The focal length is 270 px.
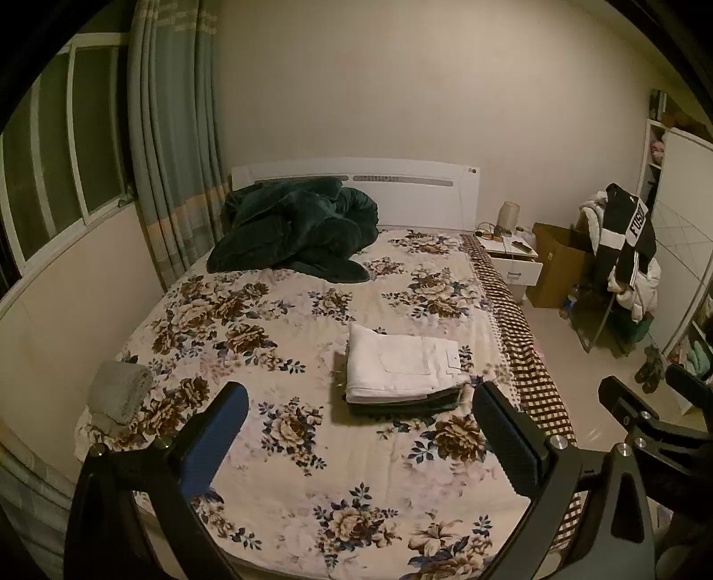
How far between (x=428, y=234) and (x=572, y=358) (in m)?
1.393

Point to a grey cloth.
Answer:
(120,392)

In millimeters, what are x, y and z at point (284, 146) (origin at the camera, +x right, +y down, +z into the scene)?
(-532, -1125, 1680)

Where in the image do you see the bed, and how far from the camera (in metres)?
(276,321), 1.043 metres

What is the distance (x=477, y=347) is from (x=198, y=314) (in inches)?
45.45

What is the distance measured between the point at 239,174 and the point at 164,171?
735 millimetres

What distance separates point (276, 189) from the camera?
1.495 meters

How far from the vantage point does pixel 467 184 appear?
172.3 cm

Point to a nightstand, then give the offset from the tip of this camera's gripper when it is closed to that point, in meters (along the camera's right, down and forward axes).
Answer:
(512,261), offset (1.047, -0.319, 1.502)

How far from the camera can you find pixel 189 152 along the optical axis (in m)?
1.328

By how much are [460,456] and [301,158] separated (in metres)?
1.939

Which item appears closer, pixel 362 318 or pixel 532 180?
pixel 362 318

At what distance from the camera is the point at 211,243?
1.773 m

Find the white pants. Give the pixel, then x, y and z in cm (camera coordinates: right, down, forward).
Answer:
(399, 368), at (10.7, 17.2, 70.4)

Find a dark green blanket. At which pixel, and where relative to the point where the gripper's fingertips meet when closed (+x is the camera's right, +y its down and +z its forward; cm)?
(294, 229), offset (-31.1, -38.8, 113.6)

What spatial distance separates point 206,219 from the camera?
167.4cm

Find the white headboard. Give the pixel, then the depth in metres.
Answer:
[414, 192], 1.779 metres

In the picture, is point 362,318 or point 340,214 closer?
point 362,318

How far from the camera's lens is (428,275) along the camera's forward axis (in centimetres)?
133.7

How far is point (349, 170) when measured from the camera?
5.732 ft

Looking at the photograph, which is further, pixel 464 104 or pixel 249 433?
pixel 464 104

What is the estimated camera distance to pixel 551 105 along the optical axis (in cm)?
125.2

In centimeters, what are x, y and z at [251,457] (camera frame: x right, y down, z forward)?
(-29.2, 42.1, 61.9)
